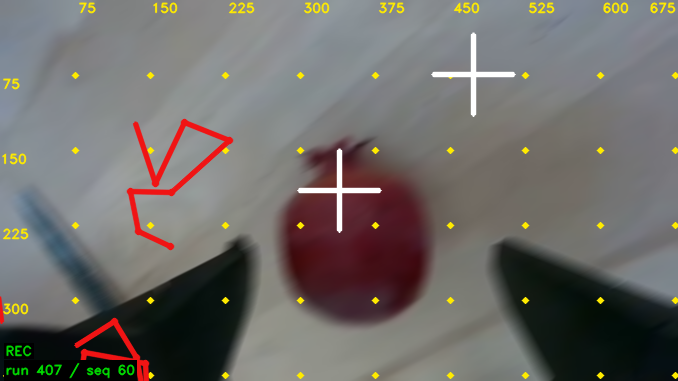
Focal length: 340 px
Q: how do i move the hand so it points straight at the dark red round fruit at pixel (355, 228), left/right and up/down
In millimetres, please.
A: left 6 / up 16
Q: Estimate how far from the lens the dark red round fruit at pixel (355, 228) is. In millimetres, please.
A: 90
